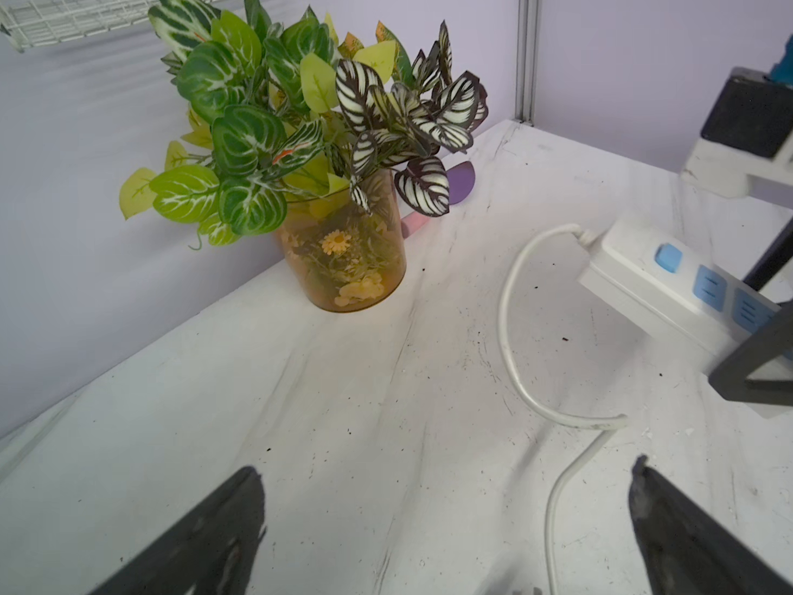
> Aligning with the plant seen at [243, 140]. Lateral correction? Vertical correction? I need it in cm. A rough figure will do. Just the number. Positive means left and down.
(14, -6)
> Determine the axial distance between the fingertips and the plant seen at [243, 140]. I need it in cm. A rough figure will do. Just the number.
20
